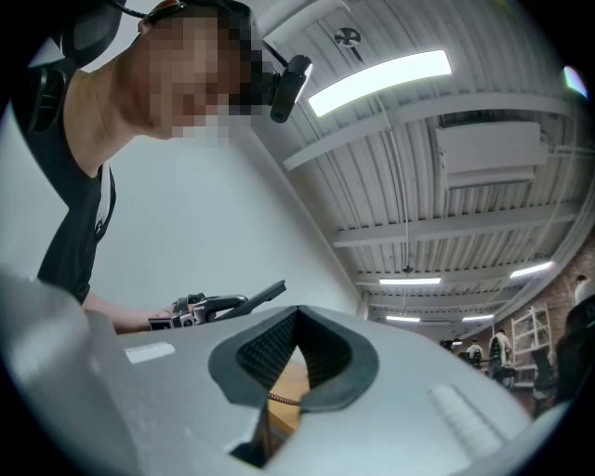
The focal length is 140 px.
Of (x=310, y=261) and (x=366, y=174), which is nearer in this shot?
(x=366, y=174)

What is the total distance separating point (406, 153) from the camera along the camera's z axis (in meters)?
1.316

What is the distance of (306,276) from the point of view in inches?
84.94

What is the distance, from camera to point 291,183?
1.929 meters

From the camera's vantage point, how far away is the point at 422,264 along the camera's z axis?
2.546 metres

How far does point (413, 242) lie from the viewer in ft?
7.375

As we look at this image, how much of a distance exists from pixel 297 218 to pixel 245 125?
1469mm

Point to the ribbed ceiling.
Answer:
(482, 204)

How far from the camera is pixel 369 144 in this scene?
144.3cm

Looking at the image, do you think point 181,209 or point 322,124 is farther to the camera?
point 322,124

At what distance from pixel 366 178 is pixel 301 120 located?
3.911 ft

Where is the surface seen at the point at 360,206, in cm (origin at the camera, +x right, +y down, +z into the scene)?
(101.4, -51.3, 221.1)

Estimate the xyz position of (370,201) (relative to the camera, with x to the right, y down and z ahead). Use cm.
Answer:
(112.6, -57.6, 205.4)

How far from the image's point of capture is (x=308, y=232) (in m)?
2.285

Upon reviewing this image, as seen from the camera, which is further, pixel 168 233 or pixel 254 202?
pixel 254 202

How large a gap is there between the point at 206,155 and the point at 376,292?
5.522 meters

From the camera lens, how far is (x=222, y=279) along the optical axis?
1196mm

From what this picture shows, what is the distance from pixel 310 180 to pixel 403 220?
1695 millimetres
